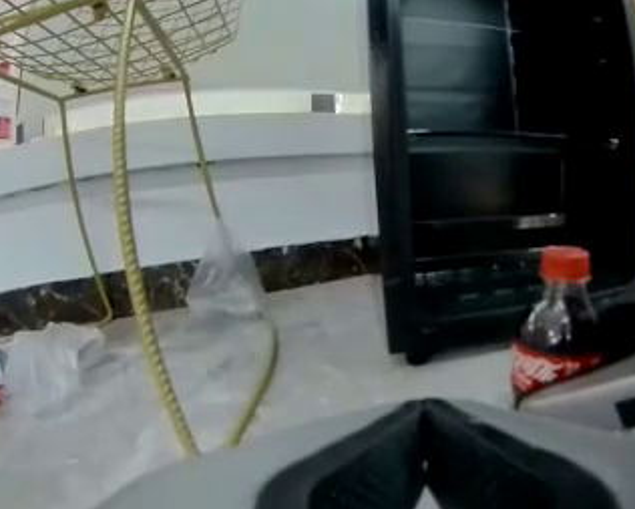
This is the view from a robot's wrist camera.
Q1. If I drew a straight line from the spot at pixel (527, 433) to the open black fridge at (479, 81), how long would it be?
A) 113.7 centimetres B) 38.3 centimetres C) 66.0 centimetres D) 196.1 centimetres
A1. C) 66.0 centimetres

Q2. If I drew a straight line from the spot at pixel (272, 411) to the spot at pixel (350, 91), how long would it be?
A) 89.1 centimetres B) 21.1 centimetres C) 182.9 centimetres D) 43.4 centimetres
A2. A) 89.1 centimetres

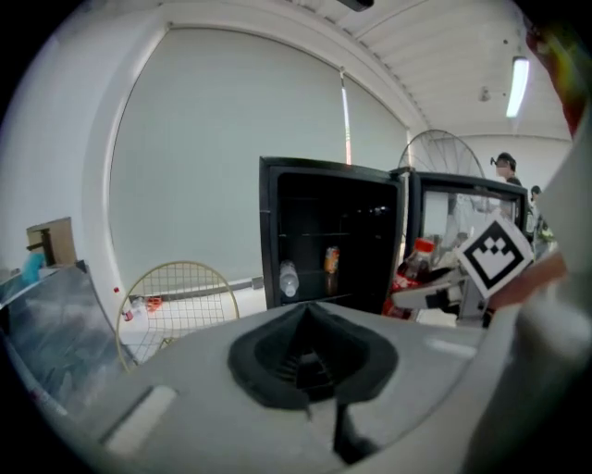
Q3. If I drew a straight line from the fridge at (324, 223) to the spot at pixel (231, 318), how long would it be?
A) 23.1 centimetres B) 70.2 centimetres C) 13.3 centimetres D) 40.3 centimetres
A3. B) 70.2 centimetres

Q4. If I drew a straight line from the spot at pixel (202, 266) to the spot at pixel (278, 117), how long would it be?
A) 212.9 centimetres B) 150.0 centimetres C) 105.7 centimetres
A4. C) 105.7 centimetres

